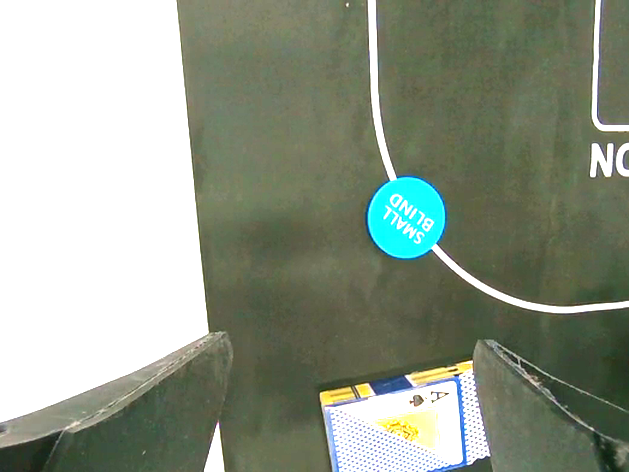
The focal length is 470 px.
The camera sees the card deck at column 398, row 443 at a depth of 30.5 cm.
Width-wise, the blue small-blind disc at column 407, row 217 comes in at 5.1 cm.
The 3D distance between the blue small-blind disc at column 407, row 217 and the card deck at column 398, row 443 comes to 14.5 cm.
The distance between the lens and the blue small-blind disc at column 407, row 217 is 29.7 cm.
